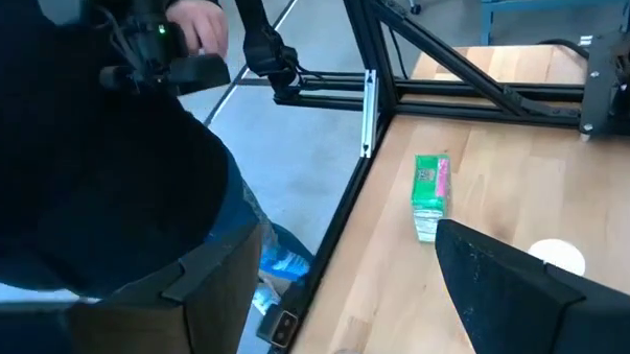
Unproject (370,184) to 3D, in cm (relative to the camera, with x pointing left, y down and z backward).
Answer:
(-9.6, 1.2, -58.5)

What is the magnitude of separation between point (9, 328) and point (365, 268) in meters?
0.496

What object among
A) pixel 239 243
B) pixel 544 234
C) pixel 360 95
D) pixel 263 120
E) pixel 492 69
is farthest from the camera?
pixel 263 120

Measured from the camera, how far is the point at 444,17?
208.1cm

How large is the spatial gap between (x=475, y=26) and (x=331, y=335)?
2.034m

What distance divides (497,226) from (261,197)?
1466 millimetres

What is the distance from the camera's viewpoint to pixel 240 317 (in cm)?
8.8

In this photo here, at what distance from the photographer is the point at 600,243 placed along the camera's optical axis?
406 millimetres

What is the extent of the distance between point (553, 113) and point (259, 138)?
69.29 inches

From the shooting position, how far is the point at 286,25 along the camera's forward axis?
9.107 ft

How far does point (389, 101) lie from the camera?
62.4 cm

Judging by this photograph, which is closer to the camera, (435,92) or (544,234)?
(544,234)

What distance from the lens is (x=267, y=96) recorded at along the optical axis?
2.325 metres

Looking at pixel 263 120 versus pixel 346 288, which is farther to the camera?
pixel 263 120

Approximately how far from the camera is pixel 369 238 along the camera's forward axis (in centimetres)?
52.9

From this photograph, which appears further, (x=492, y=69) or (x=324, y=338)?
(x=492, y=69)

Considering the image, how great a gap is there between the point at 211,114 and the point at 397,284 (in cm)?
224.7

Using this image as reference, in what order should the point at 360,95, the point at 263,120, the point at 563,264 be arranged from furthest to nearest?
the point at 263,120, the point at 360,95, the point at 563,264

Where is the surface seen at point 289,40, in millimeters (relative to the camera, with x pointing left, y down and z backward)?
(194, -1065, -2634)

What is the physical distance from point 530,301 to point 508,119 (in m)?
0.558

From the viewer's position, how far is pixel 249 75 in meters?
2.562

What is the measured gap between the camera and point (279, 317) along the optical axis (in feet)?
1.488

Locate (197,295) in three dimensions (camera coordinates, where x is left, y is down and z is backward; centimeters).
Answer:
(2.2, 2.2, -6.3)
